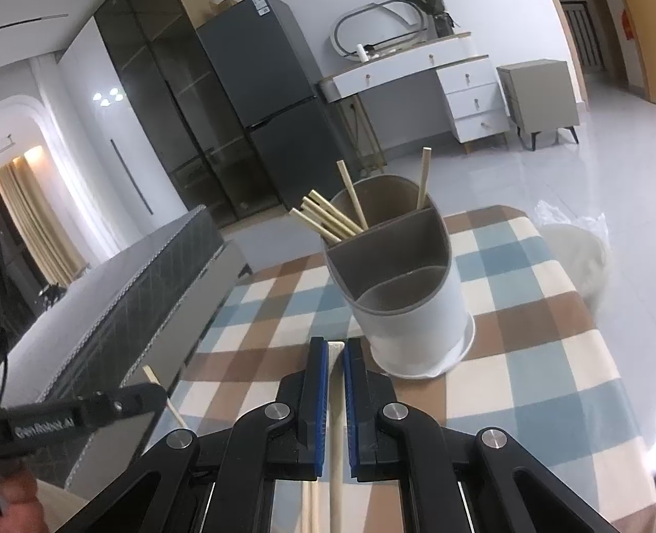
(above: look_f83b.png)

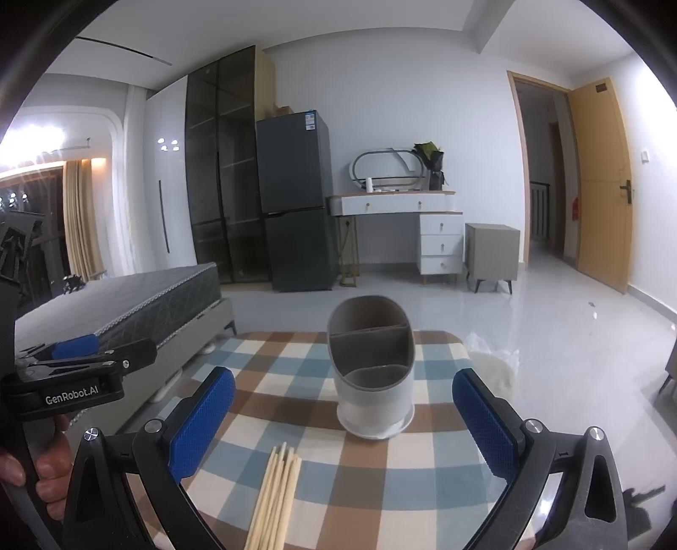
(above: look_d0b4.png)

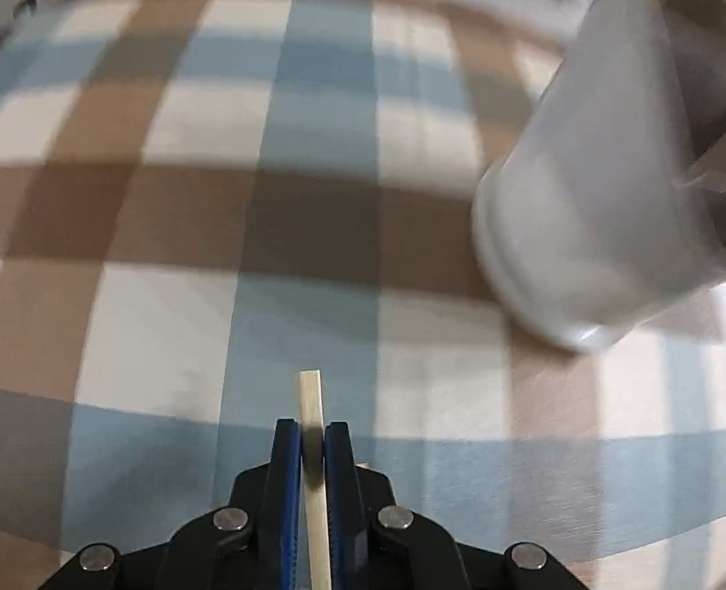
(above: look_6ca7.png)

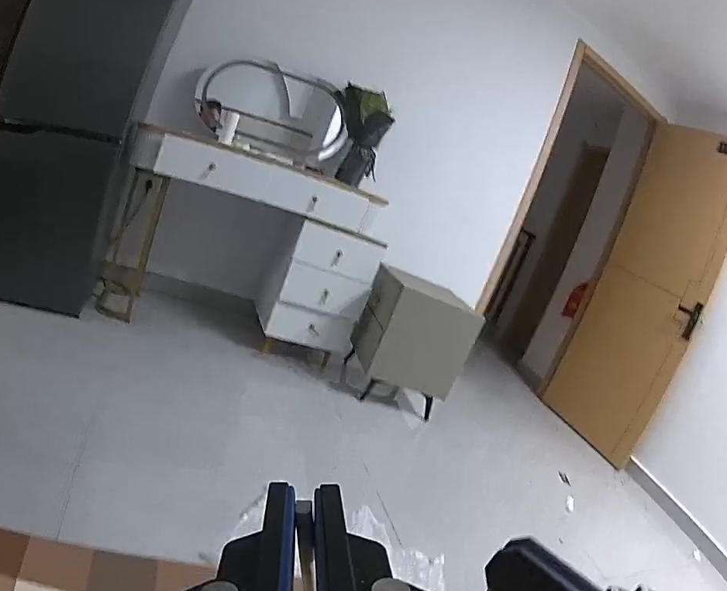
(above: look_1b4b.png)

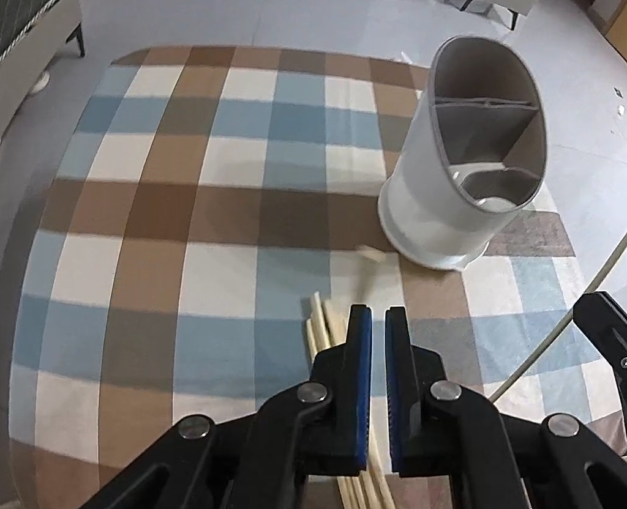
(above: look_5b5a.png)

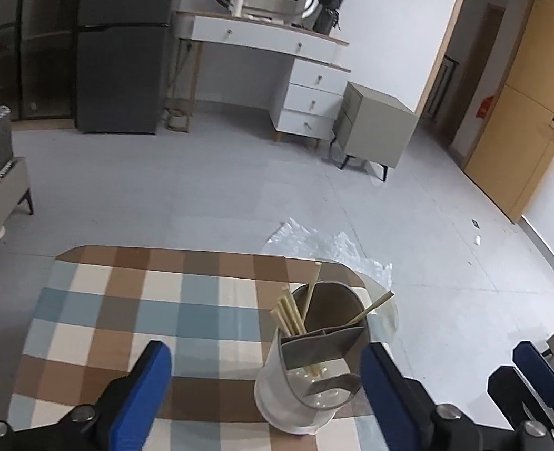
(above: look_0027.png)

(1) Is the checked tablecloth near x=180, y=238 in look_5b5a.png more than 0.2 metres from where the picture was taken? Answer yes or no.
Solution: Yes
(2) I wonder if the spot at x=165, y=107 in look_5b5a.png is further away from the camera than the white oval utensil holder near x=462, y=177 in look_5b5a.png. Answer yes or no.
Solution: Yes
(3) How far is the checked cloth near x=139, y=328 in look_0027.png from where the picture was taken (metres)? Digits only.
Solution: 0.42
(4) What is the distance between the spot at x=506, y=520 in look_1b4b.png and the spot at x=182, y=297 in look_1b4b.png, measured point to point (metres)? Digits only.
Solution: 1.62
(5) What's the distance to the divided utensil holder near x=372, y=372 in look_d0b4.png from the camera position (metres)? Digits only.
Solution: 0.31
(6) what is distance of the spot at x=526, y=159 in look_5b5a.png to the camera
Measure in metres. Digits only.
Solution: 0.27
